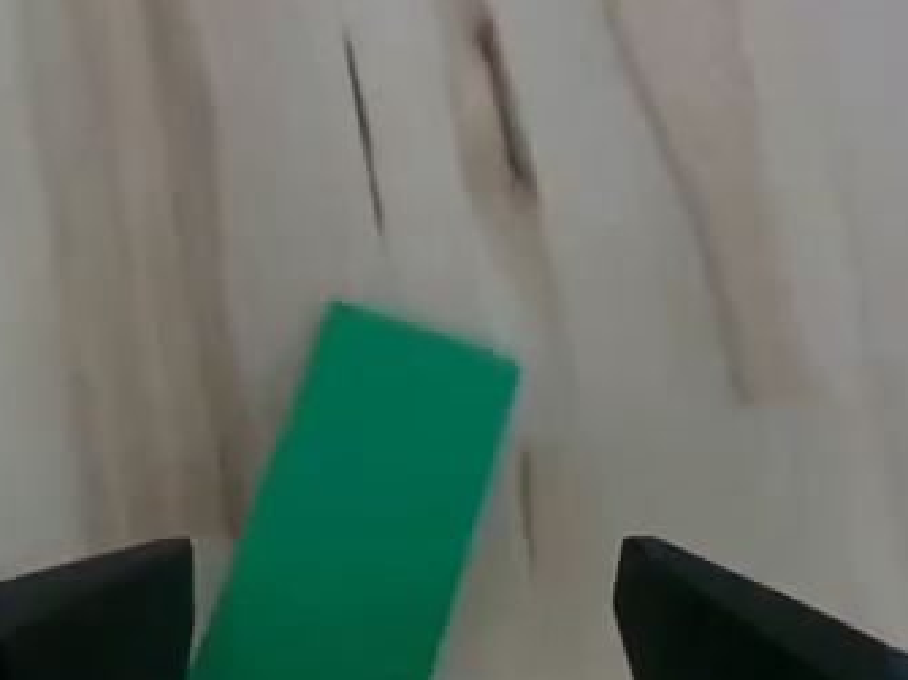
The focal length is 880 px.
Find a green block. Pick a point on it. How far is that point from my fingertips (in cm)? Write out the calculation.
Where the fingertips would meet: pixel (410, 582), depth ≈ 11.0 cm
Green block: pixel (361, 554), depth ≈ 11.5 cm
Forward = object depth − fingertip depth = 11.5 − 11.0 = 0.5 cm
Right of the fingertips ≈ -0.6 cm
Down from the fingertips ≈ -0.3 cm
Total distance = √(forward² + right² + down²) = √(0.5² + (-0.6)² + (-0.3)²) = 0.8 cm
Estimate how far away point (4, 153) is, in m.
0.13
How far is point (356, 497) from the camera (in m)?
0.12
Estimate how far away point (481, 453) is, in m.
0.12
